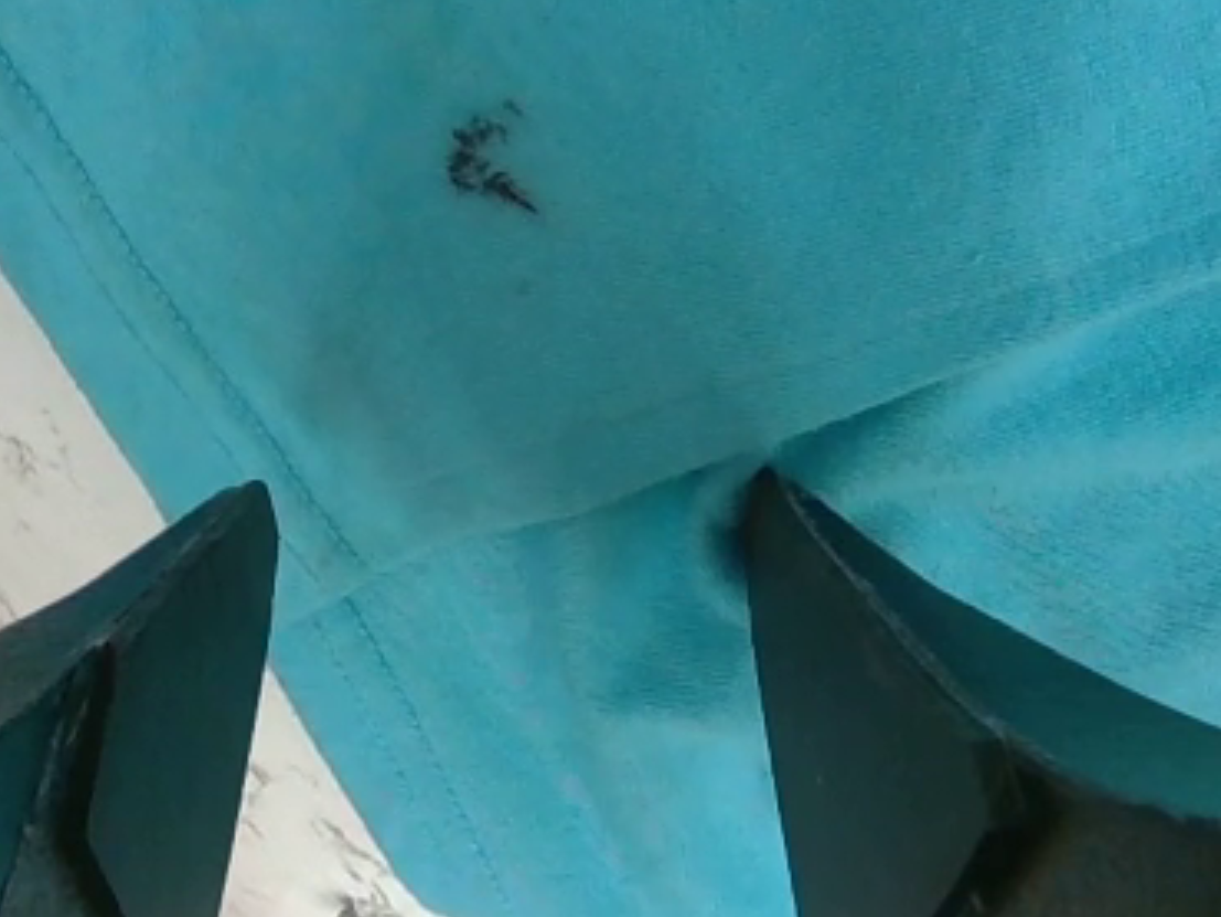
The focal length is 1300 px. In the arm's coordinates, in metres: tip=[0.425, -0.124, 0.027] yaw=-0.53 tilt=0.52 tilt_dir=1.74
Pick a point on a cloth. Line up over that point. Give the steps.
Cloth: at (491, 160)
Going straight down, the gripper lands at: (533, 464)
Error right in the image: about -0.005 m
Error up in the image: about 0.038 m
Image right, in the arm's axes = (cos(yaw), sin(yaw)) = (cos(-0.53), sin(-0.53)) = (0.863, -0.506)
Image up, in the arm's axes = (-sin(yaw), cos(yaw)) = (0.506, 0.863)
Move = error right * image right + error up * image up = -0.005 * (0.863, -0.506) + 0.038 * (0.506, 0.863) = (0.015, 0.035) m
Goal = tip + move = (0.425, -0.124) + (0.015, 0.035) = (0.440, -0.089) m
Distance to move = sqrt(0.015^2 + 0.035^2) = 0.038 m
Lined up before moving (within 0.02 m)? 0.038 >= 0.02, so no
